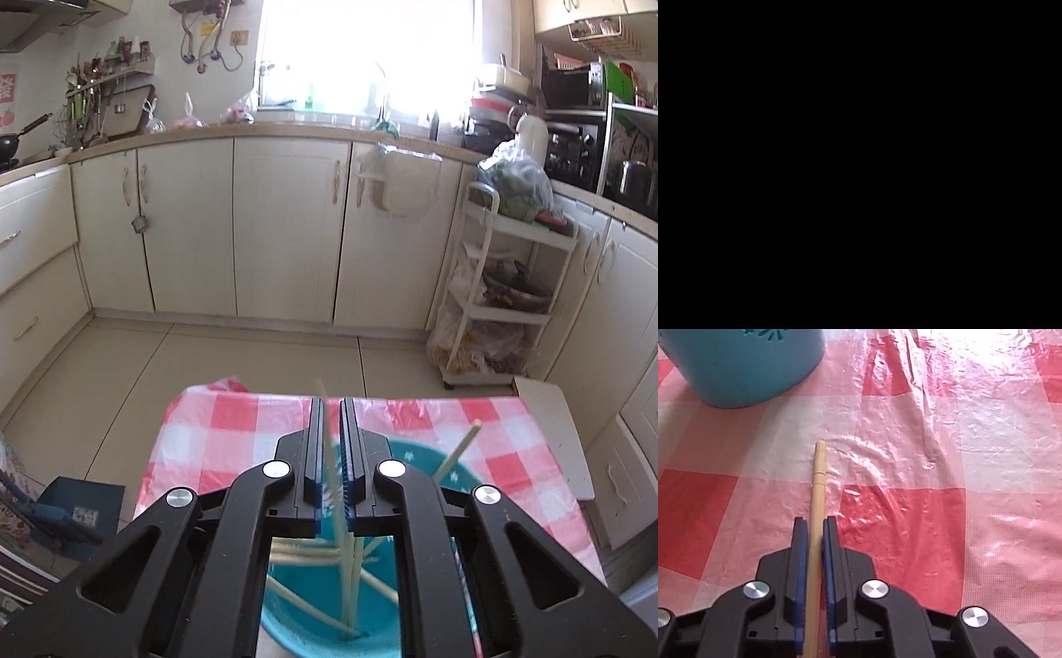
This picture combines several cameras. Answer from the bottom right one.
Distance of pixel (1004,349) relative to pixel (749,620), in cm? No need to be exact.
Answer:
About 20 centimetres, straight-line.
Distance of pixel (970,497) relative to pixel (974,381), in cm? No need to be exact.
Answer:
About 7 centimetres, straight-line.
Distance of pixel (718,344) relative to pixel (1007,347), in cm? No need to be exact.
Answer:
About 18 centimetres, straight-line.
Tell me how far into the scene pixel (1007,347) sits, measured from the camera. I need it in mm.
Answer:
Depth: 177 millimetres.
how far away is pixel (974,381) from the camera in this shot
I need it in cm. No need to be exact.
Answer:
Roughly 17 centimetres.
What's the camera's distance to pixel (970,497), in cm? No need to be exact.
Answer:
It's about 13 centimetres away.
